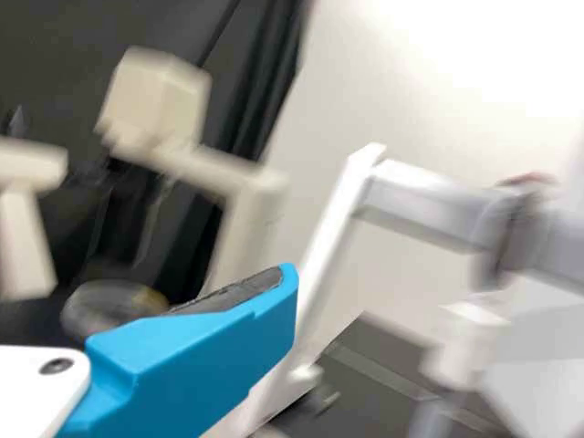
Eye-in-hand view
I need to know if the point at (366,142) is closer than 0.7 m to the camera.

no

